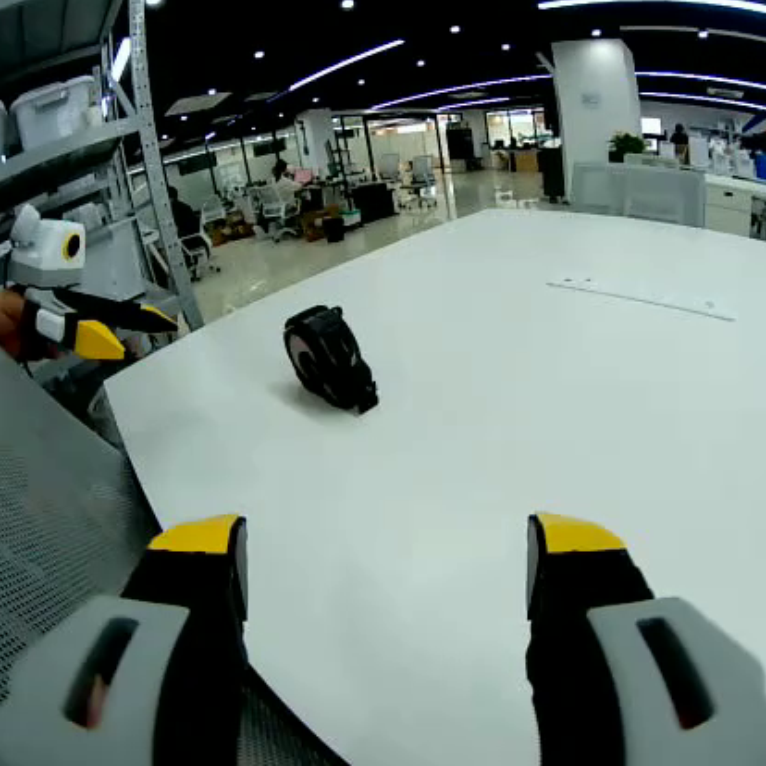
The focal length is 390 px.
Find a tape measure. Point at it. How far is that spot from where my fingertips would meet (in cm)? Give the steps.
Where the fingertips would meet: pixel (400, 514), depth ≈ 12.5 cm
Tape measure: pixel (328, 358), depth ≈ 34.3 cm
Ahead = object depth - fingertip depth = 34.3 - 12.5 = 21.8 cm
Right of the fingertips ≈ -5.7 cm
Down from the fingertips ≈ -4.2 cm
Distance = sqrt(ahead^2 + right^2 + down^2) = sqrt(21.8^2 + (-5.7)^2 + (-4.2)^2) = 22.9 cm
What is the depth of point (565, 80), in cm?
395.4
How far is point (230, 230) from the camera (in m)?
5.141
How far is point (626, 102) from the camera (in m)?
3.600
